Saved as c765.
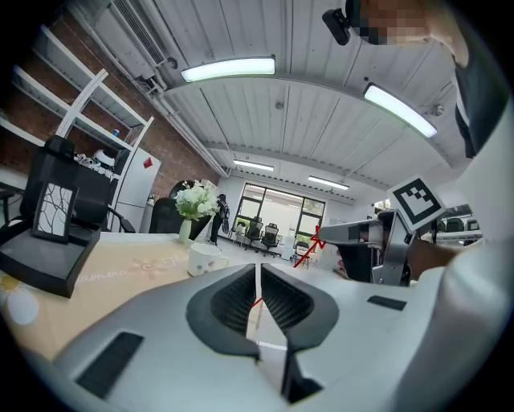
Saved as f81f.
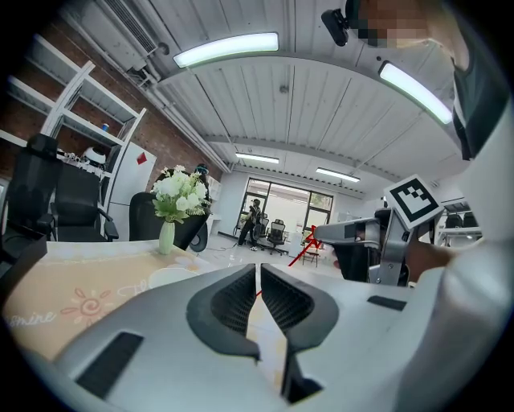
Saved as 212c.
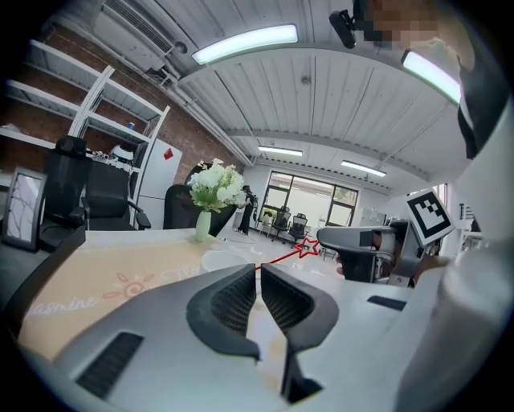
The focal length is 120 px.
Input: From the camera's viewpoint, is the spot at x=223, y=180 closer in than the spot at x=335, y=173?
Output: Yes.
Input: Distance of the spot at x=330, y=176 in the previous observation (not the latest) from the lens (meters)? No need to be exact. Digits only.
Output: 3.5
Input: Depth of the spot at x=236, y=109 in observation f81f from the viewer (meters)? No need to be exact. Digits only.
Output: 2.0
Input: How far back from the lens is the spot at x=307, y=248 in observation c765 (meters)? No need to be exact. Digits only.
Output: 3.7
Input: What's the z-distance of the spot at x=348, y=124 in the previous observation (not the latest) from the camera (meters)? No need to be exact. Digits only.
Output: 1.6
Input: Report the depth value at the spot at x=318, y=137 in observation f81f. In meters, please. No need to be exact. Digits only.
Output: 2.2
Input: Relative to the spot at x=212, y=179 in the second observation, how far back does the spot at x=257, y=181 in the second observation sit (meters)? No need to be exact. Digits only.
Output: 0.9
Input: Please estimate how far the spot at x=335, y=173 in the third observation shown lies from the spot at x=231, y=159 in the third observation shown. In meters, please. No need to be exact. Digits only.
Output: 3.7
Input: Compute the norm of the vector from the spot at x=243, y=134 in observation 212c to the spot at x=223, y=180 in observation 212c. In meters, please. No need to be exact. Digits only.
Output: 3.2
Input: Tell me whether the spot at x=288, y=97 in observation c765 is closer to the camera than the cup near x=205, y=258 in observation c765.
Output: No.
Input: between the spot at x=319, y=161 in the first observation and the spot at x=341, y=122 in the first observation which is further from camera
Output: spot at x=319, y=161 in the first observation
